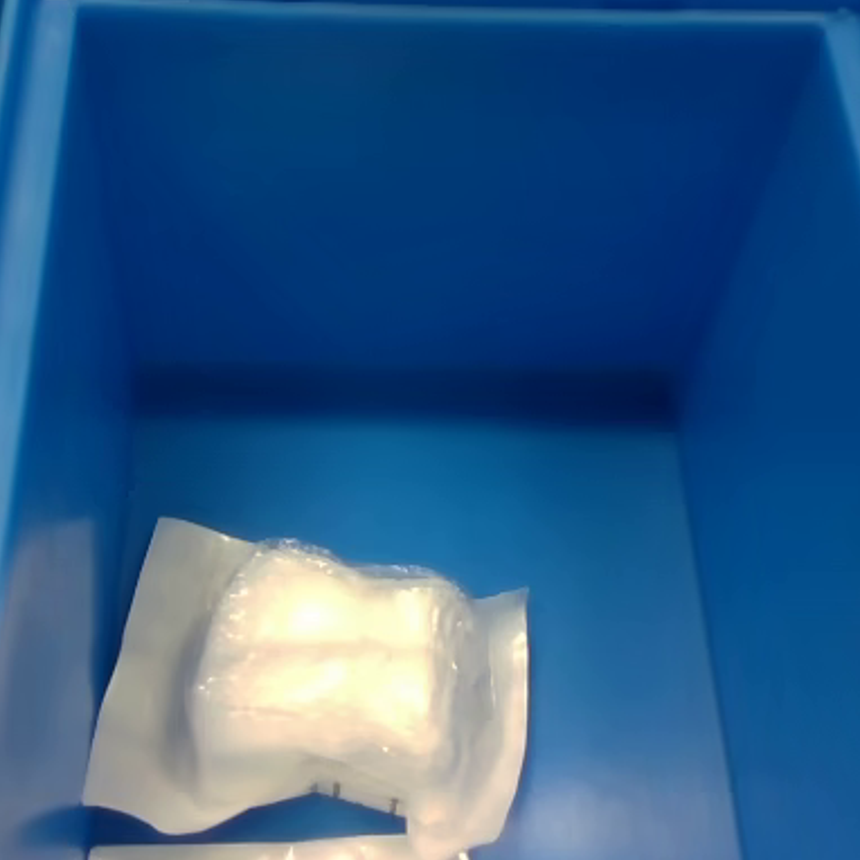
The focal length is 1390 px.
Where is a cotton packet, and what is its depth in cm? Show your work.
Pixel: (323, 687)
Edge pixels: (118, 664), (524, 746)
Apparent span = sqrt((524 - 118)**2 + (746 - 664)**2) = 414 px
True span ~ 8.5 cm
Depth = focal length * true span / apparent span = 1390 * 8.5 / 414 = 28.5 cm
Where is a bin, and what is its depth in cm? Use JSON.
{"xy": [809, 460], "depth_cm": 25.3}
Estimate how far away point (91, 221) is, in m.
0.256
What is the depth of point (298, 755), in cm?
26.5
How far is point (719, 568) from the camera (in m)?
0.306
